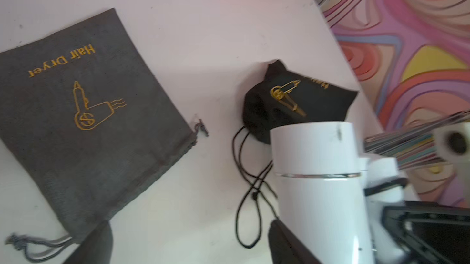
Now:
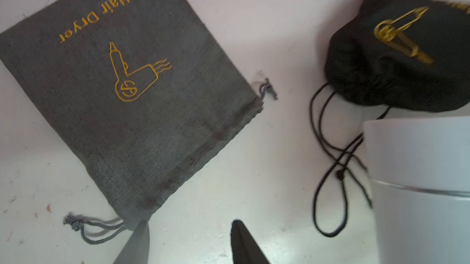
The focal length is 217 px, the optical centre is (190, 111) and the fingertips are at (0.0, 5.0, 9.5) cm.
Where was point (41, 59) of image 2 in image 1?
[8, 89]
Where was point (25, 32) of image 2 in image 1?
out of view
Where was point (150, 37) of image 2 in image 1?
[109, 81]
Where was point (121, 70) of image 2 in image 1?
[82, 103]
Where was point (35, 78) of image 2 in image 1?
out of view
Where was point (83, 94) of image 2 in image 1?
[45, 121]
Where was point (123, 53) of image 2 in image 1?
[85, 91]
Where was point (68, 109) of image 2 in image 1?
[29, 132]
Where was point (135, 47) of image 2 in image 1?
[96, 87]
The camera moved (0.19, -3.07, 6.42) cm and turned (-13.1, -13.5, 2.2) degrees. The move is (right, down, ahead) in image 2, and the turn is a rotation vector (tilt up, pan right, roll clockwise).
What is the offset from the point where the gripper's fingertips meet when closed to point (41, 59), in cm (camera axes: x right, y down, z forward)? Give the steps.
Match in image 1: (8, 89)
Lens distortion: small
Without the rotation = (8, 89) rotated by (13.1, 13.5, -2.2) degrees = (75, 49)
Parallax in x = 75 - 41 = 34 px
Pixels from centre = 75 - 190 = -115 px
Depth = (focal length * move right - pixels from centre * move ahead) / parallax = (217 * 0.19 - (-115) * 6.42) / 34 = (41.23 - (-738.3)) / 34 = 779.53 / 34 = 22.9 cm
Right of the camera ≈ -15.7 cm
Down from the camera ≈ -5.1 cm
From the fingertips = (right, down, depth) - fingertips = (-15.7, -5.1, 22.9) - (0.0, 5.0, 9.5) = (-15.7, -10.1, 13.4) cm
Is that point where the fingertips would close? no
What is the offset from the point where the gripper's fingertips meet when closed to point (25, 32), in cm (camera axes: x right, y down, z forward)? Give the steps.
Match in image 1: out of view, so can't triangulate
Depth ≈ 23.9 cm
Right of the camera ≈ -18.2 cm
Down from the camera ≈ -8.2 cm
From the fingertips = (right, down, depth) - fingertips = (-18.2, -8.2, 23.9) - (0.0, 5.0, 9.5) = (-18.2, -13.2, 14.4) cm
Is that point where the fingertips would close? no
